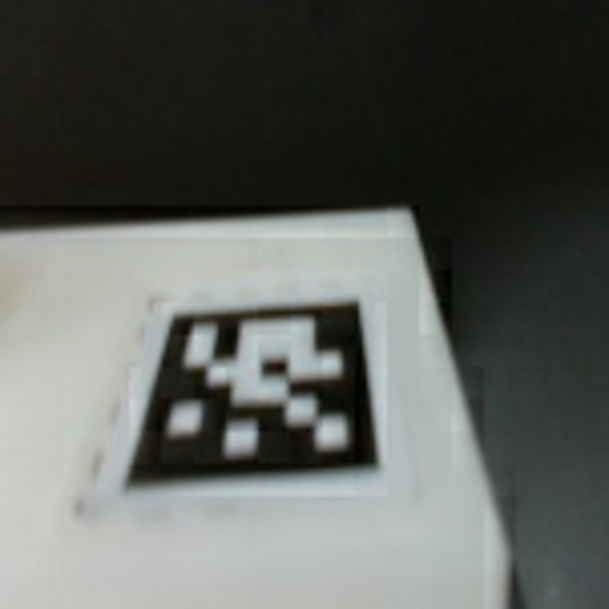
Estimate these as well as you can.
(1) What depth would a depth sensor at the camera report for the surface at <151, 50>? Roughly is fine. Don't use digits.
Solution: four inches
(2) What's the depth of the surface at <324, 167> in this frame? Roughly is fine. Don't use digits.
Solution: four inches
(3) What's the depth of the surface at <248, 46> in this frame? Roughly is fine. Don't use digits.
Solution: four inches
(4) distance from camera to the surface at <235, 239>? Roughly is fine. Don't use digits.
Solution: four inches
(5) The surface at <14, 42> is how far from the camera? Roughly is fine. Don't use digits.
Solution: four inches
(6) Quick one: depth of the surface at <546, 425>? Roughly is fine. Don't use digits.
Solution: four inches
